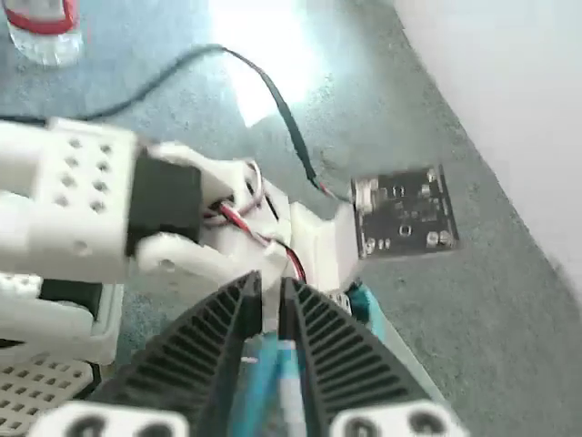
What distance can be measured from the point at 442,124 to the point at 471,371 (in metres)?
0.351

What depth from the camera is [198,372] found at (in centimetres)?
9.2

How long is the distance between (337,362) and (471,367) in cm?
35.6

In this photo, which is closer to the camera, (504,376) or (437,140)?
(504,376)

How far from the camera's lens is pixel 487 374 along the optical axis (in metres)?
0.398

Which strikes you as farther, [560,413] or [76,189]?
[560,413]

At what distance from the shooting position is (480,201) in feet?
1.735

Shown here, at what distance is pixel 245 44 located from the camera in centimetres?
55.4

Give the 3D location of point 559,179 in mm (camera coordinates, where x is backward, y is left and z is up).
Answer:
(-538, -340, 51)

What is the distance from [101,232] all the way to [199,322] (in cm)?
7.0

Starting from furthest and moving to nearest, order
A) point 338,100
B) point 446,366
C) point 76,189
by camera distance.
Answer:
point 338,100
point 446,366
point 76,189

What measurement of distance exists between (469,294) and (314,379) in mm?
397

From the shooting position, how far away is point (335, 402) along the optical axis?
0.084 metres

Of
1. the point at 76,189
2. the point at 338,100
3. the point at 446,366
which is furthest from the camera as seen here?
the point at 338,100

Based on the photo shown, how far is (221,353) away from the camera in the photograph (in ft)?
0.324

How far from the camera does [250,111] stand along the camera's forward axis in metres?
0.484

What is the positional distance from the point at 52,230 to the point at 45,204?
1.0cm

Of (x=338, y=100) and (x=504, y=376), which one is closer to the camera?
(x=504, y=376)

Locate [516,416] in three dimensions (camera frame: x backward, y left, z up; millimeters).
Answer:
(-387, -205, -186)

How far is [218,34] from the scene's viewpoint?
1.798 ft

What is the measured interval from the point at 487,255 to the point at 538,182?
0.519 ft

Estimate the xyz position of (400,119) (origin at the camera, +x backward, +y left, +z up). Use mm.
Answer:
(-562, -139, 136)

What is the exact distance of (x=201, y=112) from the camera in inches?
18.21
